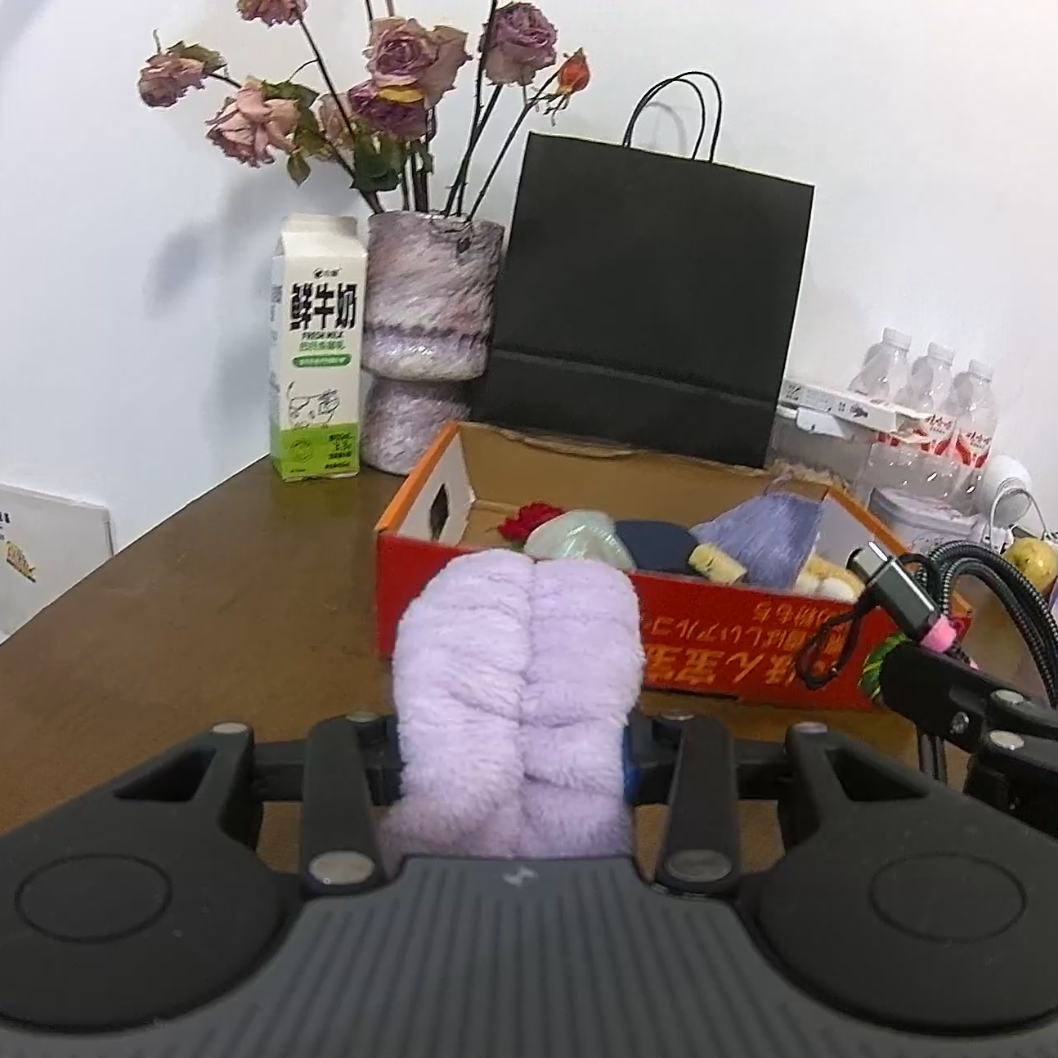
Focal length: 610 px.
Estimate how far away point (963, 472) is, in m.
0.56
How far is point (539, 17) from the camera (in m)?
0.34
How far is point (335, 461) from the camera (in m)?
0.54
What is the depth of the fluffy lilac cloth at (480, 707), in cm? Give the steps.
Actual size ≈ 4.5 cm
Edges: (392, 702), (629, 717)
Apparent size = √((629 − 392)² + (717 − 702)²) = 237 px
Distance from the camera = focal length × actual size ÷ apparent size = 610 × 4.5 ÷ 237 = 11.6 cm
